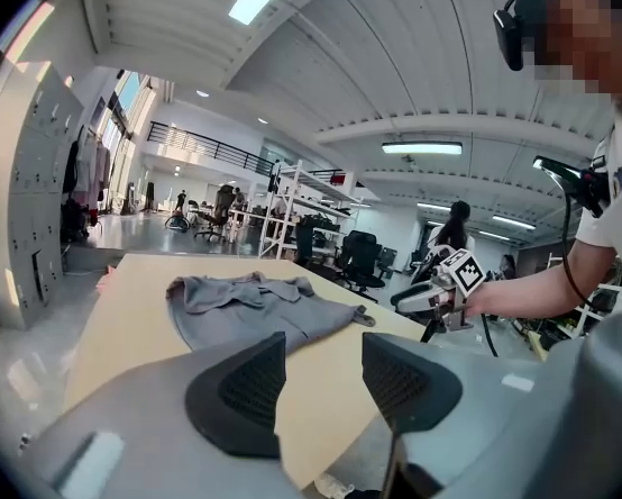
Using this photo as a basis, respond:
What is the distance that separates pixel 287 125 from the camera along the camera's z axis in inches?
102.68

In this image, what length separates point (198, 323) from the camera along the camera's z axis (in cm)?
36.1

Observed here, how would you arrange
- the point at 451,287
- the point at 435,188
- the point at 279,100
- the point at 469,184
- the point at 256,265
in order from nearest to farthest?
the point at 451,287 < the point at 256,265 < the point at 279,100 < the point at 469,184 < the point at 435,188

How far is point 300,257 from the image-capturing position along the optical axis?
222.2 cm

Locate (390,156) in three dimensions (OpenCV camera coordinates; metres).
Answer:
(1.654, -1.984, 3.132)

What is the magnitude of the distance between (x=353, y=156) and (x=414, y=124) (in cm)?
199.8

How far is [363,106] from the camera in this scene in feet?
6.36

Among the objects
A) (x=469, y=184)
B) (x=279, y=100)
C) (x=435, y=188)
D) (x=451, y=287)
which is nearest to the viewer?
(x=451, y=287)

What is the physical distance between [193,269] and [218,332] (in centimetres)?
46.6

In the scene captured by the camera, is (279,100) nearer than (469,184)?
Yes

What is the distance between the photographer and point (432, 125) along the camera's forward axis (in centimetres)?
157.3

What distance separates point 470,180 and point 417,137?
5.684 ft

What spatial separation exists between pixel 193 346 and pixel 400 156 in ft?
13.19

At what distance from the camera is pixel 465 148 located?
73.55 inches

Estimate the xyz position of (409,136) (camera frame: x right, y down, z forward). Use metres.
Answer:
(1.570, -1.857, 2.219)

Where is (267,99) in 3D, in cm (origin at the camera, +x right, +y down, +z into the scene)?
(-71.8, -239.8, 217.9)

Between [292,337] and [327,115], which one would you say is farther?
[327,115]

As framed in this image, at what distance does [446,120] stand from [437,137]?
22.90 inches

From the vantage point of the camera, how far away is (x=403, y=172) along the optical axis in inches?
141.32

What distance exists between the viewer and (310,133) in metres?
2.93

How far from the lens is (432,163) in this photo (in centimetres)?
274.6

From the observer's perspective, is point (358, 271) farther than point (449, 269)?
Yes

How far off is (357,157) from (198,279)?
4.17 meters
